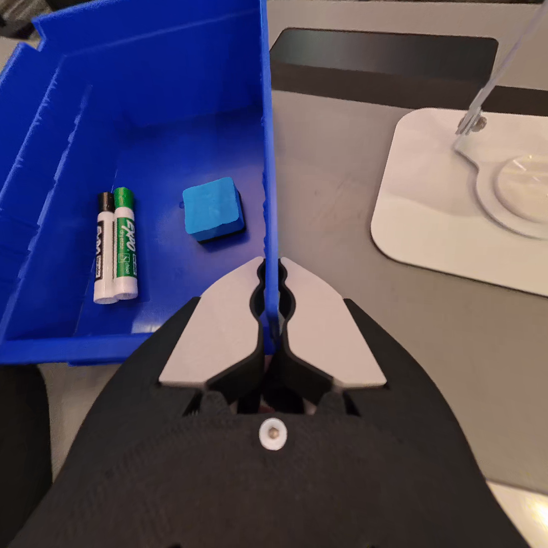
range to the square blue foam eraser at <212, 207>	20.5cm.
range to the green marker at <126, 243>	21.3cm.
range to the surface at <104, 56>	23.1cm.
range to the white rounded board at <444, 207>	19.3cm.
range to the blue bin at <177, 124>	28.5cm.
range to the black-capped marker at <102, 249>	20.7cm.
